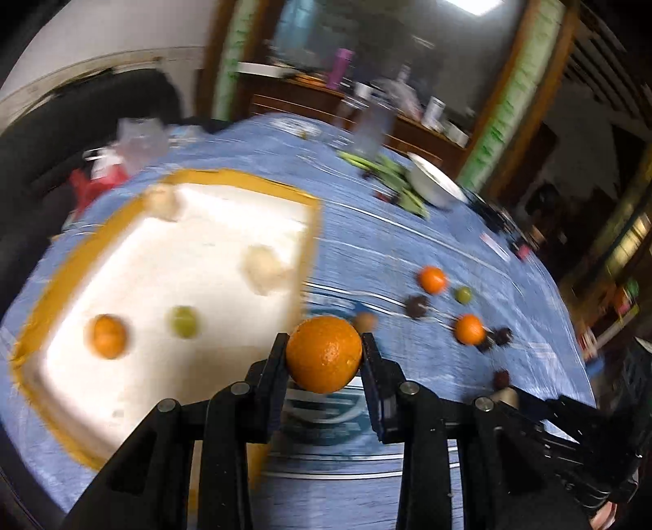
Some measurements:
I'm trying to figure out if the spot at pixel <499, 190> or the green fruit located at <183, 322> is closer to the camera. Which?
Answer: The green fruit located at <183, 322>
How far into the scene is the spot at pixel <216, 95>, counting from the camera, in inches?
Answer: 45.1 inches
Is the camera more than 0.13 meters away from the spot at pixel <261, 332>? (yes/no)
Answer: Yes
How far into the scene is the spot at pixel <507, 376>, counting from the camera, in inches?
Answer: 8.4 inches
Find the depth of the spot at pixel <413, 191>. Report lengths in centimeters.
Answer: 48.5 centimeters
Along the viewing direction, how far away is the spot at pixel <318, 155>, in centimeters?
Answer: 46.8 centimeters
